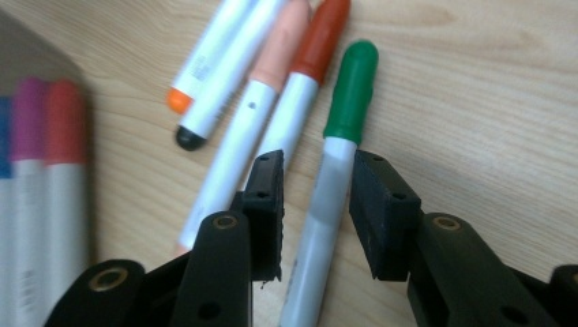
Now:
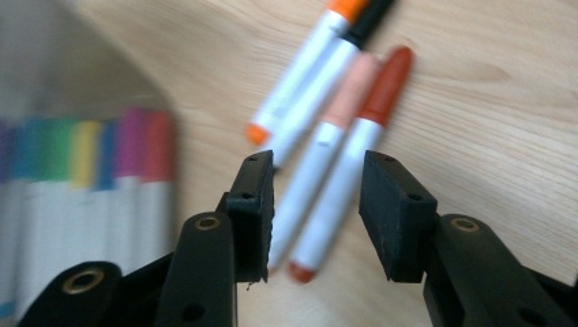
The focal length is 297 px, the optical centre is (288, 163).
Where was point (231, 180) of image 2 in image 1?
[155, 157]
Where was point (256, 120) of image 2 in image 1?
[177, 85]
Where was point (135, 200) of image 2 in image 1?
[38, 189]
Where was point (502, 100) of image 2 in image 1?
[448, 44]
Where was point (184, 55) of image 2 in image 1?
[94, 15]
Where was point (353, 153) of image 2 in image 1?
[289, 115]
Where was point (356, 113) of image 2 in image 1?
[289, 68]
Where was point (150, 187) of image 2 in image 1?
[55, 172]
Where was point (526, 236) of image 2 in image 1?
[477, 192]
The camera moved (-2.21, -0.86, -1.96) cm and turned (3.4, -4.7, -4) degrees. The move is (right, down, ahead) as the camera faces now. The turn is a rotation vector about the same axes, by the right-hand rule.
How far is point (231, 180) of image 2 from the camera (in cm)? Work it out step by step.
Match in image 1: (155, 157)
Lens distortion: small
Corrected for the turn = (155, 157) rotated by (-3.4, 4.7, 4) degrees = (183, 166)
Disparity in x = 183 - 231 = -48 px
Pixels from centre = 183 - 288 = -105 px
Depth = (focal length × move right - pixels from centre × move ahead) / disparity = (297 × (-2.21) - (-105) × (-1.96)) / (-48) = (-656.37 - 205.8) / (-48) = -862.17 / (-48) = 18.0 cm
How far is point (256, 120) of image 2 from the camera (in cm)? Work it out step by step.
Match in image 1: (177, 85)
Lens distortion: small
Corrected for the turn = (177, 85) rotated by (-3.4, 4.7, 4) degrees = (210, 99)
Disparity in x = 210 - 256 = -46 px
Pixels from centre = 210 - 288 = -78 px
Depth = (focal length × move right - pixels from centre × move ahead) / disparity = (297 × (-2.21) - (-78) × (-1.96)) / (-46) = (-656.37 - 152.88) / (-46) = -809.25 / (-46) = 17.6 cm
